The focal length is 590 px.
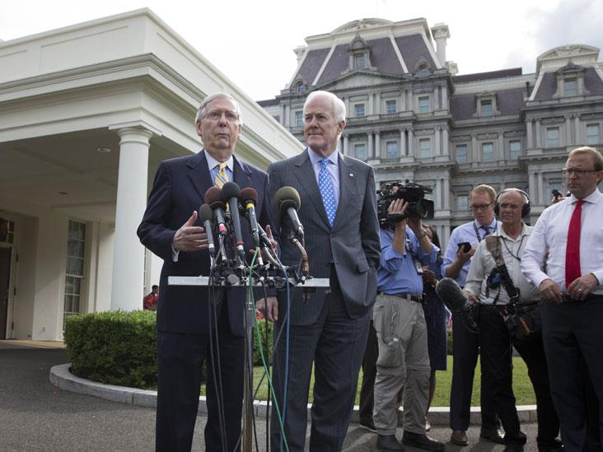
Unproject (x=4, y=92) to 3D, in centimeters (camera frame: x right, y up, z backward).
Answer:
(-552, 248, -1062)

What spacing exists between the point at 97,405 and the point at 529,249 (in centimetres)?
462

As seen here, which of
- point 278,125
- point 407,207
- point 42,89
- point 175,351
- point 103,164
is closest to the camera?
point 175,351

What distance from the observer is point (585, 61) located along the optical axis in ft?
155

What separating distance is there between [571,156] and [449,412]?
2.74m

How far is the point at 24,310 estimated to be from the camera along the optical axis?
55.3ft

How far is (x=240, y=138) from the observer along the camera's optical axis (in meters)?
12.9

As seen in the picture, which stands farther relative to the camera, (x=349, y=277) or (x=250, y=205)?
(x=349, y=277)

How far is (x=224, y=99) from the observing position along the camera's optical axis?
2.93 meters

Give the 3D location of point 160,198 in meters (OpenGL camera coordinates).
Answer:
(-0.69, 0.13, -2.86)

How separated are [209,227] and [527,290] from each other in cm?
348

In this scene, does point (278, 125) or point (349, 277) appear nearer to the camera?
point (349, 277)

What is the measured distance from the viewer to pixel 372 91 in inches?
1866

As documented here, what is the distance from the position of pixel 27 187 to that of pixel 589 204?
14.5 meters

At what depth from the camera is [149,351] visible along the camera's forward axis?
23.4ft

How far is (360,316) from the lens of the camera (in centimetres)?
307

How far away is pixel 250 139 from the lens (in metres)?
13.5

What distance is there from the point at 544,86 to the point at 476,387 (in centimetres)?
4504

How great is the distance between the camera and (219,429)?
2.79m

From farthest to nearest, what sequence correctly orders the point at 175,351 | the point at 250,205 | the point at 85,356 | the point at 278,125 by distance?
the point at 278,125 > the point at 85,356 > the point at 175,351 > the point at 250,205

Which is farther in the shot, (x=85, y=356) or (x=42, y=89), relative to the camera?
(x=42, y=89)

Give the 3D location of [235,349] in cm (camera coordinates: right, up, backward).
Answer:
(-32, -59, -281)

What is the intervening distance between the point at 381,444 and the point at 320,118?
8.91ft
